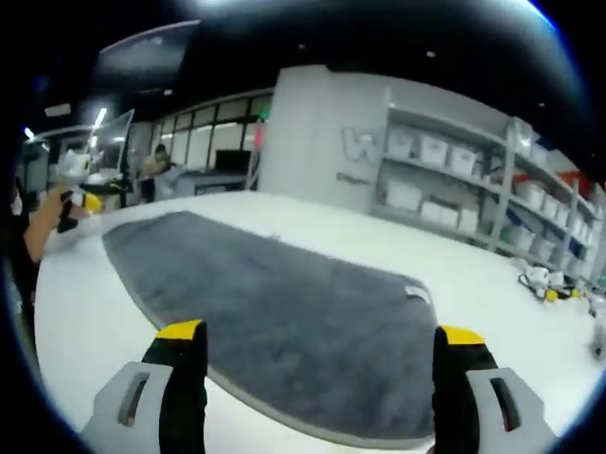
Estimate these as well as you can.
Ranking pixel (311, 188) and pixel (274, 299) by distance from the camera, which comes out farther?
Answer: pixel (311, 188)
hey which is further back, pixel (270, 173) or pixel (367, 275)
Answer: pixel (270, 173)
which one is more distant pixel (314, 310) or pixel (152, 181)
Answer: pixel (152, 181)
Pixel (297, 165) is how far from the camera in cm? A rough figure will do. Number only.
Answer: 273
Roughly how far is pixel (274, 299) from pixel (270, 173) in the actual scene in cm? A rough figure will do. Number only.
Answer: 285
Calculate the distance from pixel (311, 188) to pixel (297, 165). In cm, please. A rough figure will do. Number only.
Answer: 40
